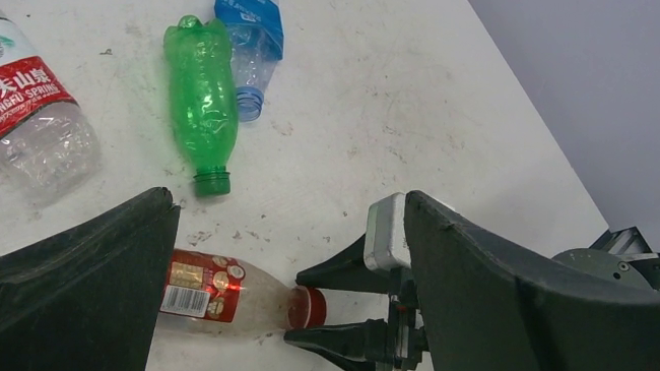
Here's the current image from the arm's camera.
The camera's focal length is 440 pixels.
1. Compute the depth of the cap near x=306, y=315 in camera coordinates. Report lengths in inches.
14.1 in
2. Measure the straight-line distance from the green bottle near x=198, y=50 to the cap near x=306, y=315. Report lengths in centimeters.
24.2 cm
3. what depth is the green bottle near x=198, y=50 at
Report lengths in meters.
0.382 m
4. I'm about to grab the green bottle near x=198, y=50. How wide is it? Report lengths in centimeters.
5.6 cm
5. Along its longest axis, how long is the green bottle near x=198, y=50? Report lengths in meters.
0.157 m
